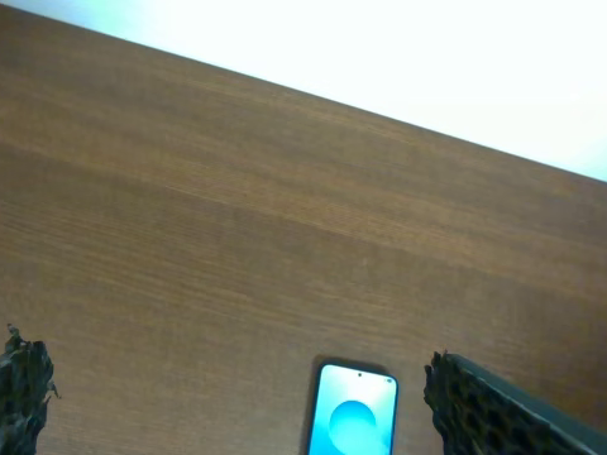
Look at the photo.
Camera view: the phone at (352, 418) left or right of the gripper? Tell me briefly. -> Right, as far as I can tell.
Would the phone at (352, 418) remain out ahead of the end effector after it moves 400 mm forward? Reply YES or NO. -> NO
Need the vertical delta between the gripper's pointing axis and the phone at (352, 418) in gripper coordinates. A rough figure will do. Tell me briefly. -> 241 mm down.
